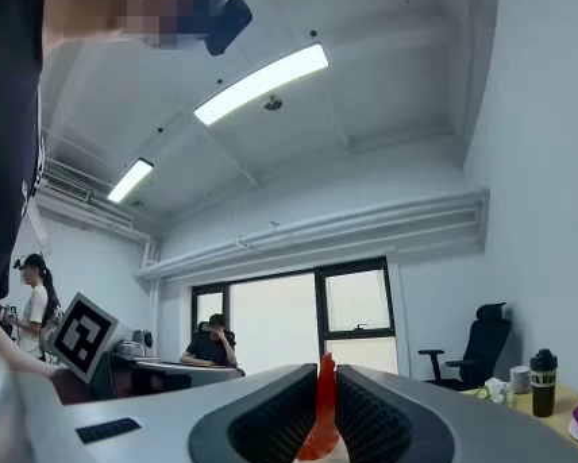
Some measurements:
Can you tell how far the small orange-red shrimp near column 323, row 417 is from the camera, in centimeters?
About 7.9 centimeters.
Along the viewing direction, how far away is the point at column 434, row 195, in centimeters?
It's about 152.0 centimeters away.
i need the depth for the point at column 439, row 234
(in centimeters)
Its depth is about 183.7 centimeters.
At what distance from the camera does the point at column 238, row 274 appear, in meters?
About 3.016 meters from the camera.
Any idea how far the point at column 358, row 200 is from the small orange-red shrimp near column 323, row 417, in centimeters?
Roughly 241.0 centimeters in a straight line.
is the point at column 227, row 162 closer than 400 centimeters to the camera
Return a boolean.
true
